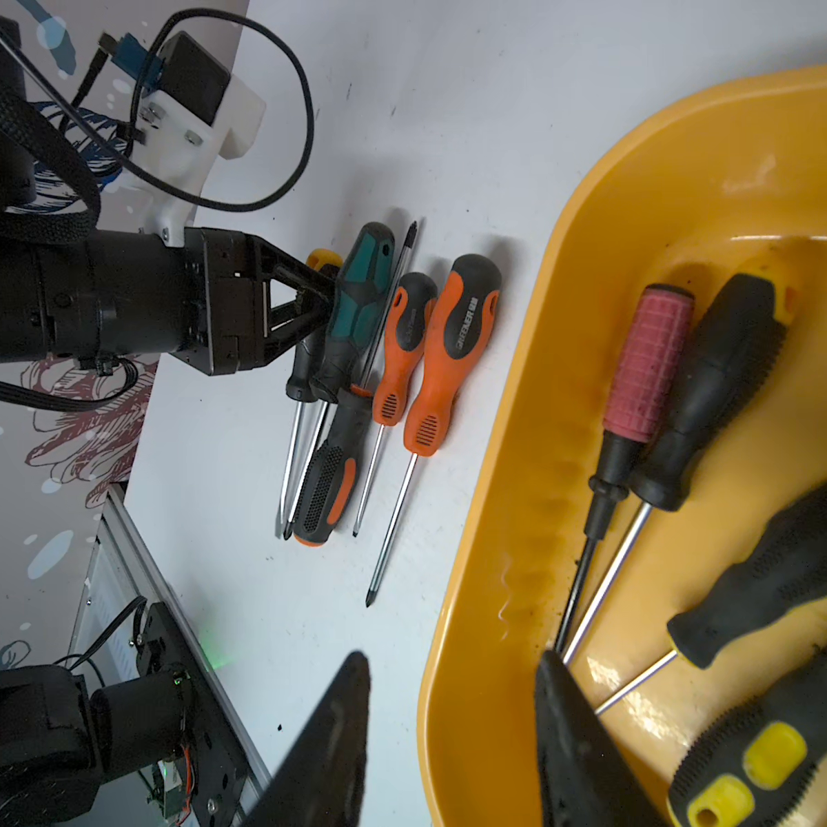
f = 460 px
the yellow storage box seen at <498, 502> side relative to gripper (left/right)	right
estimated depth of the yellow storage box seen at <498, 502> (mm)	163
